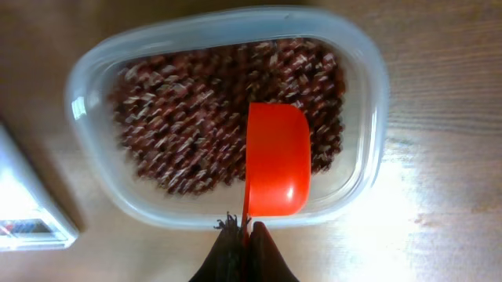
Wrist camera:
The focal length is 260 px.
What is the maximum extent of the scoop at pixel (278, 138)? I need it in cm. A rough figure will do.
5 cm
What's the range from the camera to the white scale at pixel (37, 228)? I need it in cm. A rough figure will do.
27 cm
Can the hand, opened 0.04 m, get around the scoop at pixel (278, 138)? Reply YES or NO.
YES
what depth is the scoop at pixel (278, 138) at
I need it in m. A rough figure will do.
0.12 m
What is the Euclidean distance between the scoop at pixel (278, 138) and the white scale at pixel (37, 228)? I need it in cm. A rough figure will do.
31 cm
